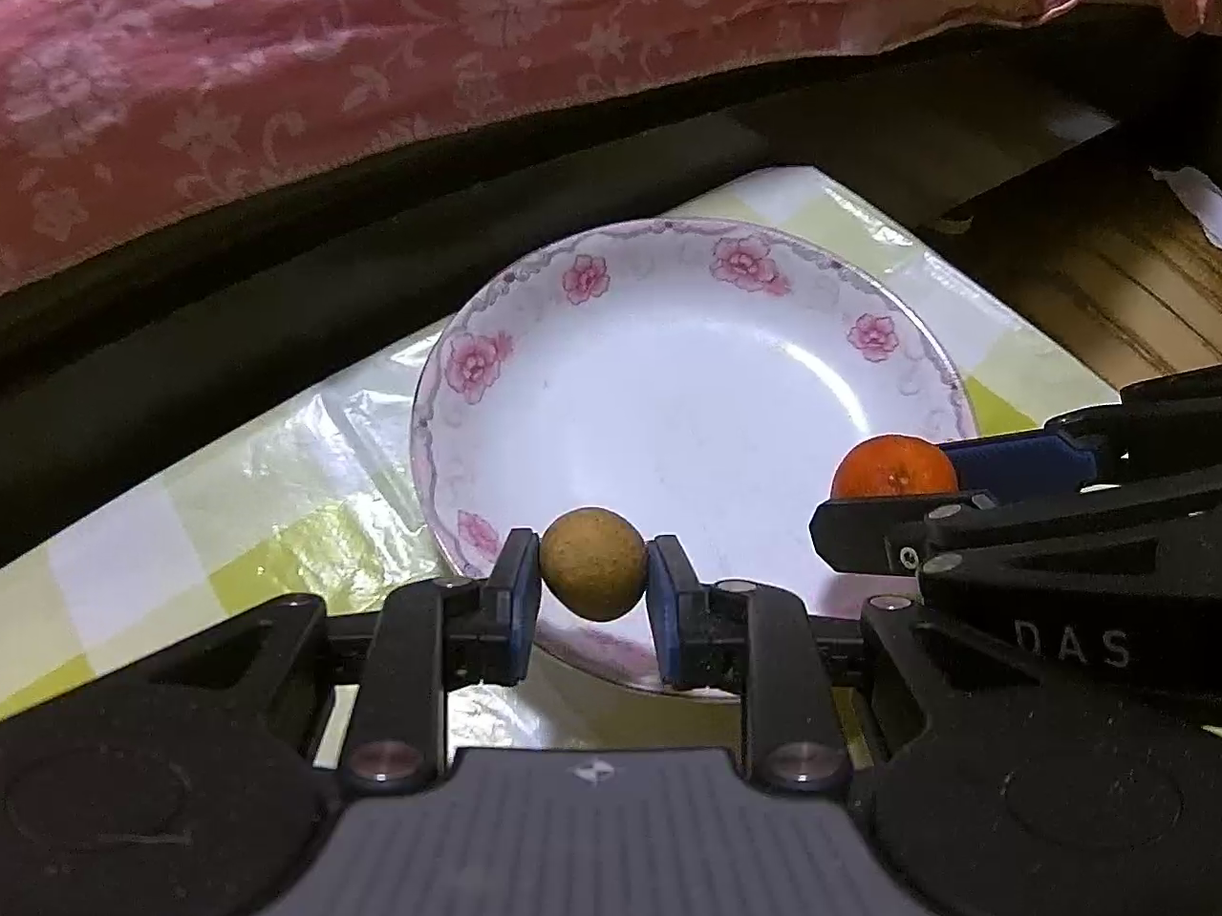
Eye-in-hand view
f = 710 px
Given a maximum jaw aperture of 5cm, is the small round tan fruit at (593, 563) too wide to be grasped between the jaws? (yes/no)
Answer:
no
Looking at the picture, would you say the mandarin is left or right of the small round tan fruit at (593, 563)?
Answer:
right
